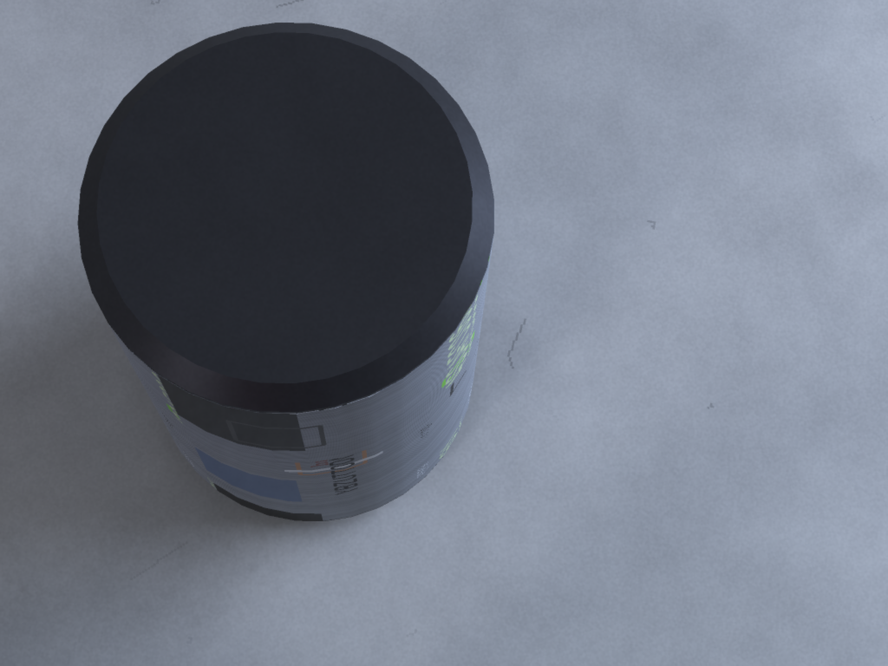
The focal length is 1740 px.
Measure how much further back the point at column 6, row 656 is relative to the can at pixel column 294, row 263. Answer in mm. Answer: 88
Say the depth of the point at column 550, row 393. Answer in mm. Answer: 410
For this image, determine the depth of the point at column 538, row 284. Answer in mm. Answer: 418
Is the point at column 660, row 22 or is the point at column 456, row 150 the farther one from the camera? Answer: point at column 660, row 22
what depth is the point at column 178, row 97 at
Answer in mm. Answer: 310
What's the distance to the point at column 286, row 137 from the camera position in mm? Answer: 309
